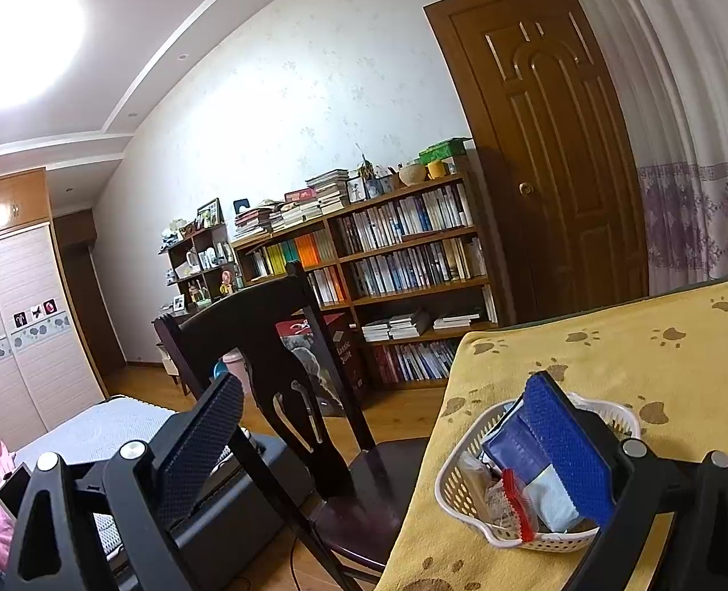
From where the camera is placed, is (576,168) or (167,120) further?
(167,120)

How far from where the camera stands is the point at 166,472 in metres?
0.070

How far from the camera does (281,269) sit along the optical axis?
2317 millimetres

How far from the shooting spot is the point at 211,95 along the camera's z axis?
7.789 ft

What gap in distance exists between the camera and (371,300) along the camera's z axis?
1.983 metres

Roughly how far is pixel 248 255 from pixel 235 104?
3.892ft

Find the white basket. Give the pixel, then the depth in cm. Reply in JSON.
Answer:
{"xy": [456, 486], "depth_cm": 27.6}

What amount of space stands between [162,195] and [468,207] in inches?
116.16

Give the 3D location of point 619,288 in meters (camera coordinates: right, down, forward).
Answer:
(1.356, -0.017, 1.518)

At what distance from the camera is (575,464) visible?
0.072 meters

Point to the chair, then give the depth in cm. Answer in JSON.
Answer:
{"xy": [293, 378], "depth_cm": 77.4}

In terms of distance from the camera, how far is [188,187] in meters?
2.788

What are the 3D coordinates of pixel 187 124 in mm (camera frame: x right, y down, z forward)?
(-1605, -1495, 2597)

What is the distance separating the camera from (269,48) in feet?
6.584

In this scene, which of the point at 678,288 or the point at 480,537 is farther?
the point at 678,288

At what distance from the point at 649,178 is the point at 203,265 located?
3.041 m

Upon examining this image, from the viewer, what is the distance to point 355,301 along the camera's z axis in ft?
6.651

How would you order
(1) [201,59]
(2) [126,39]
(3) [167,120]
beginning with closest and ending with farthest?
(2) [126,39], (1) [201,59], (3) [167,120]

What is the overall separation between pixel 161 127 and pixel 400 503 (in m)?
3.657
